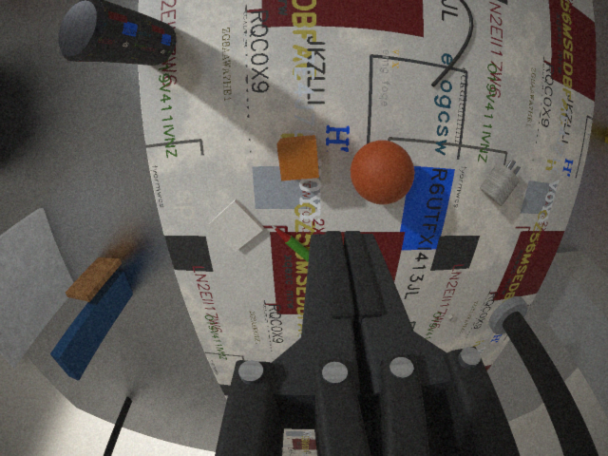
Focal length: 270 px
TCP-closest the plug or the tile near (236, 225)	The tile
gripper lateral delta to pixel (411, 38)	Right: 4 in
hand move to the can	Left: 6 in, up: 5 in, forward: 4 in
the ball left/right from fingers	Right: 2 in
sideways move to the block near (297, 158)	Left: 1 in
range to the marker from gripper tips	9 in
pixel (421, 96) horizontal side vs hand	Right
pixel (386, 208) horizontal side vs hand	Right
